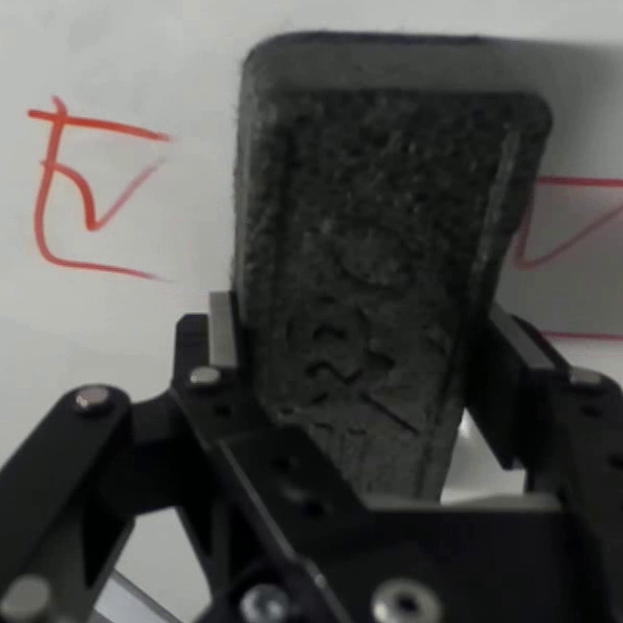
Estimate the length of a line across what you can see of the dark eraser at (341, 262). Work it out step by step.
Actual size: about 5.0 cm
Edge pixels: (235, 256), (498, 271)
Size in pixels = sqrt((498 - 235)^2 + (271 - 256)^2) = 263 px
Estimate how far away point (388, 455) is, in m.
0.157
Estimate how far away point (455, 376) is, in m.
0.148
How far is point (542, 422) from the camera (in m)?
0.121
